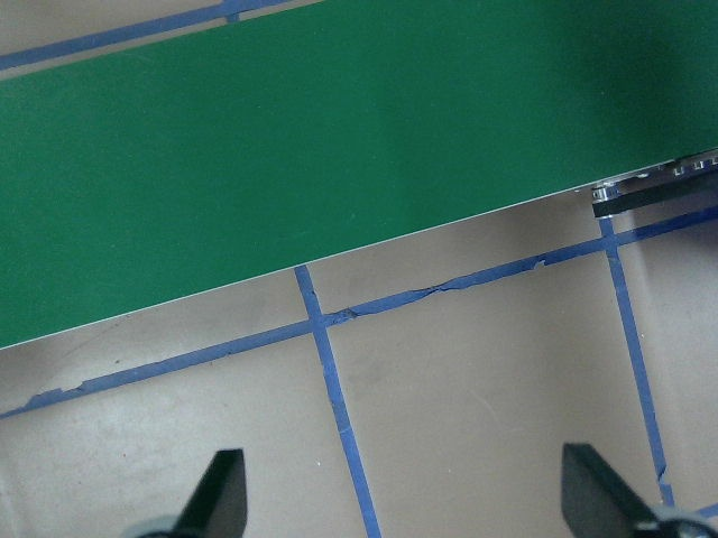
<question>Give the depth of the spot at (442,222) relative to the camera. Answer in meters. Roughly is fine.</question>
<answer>0.33m.</answer>
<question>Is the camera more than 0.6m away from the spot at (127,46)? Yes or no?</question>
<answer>no</answer>
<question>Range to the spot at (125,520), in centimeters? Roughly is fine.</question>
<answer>About 38cm from the camera.</answer>
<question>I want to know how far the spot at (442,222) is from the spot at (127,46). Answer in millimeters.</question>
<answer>About 260mm, straight-line.</answer>
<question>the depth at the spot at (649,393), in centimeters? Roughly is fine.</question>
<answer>The camera is 42cm from the spot at (649,393).</answer>
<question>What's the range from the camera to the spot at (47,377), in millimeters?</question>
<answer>Maybe 374mm.</answer>
